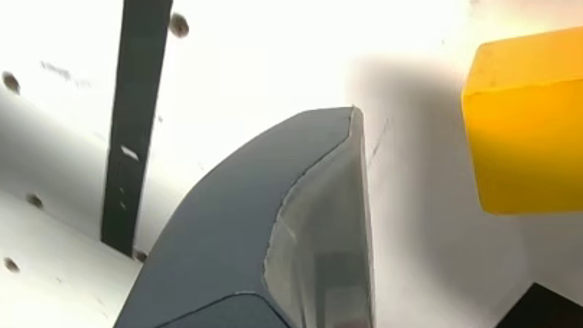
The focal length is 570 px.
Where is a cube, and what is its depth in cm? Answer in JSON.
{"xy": [547, 119], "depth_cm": 14.7}
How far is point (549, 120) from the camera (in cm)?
14.7
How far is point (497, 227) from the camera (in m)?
0.217
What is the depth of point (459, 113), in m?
0.197
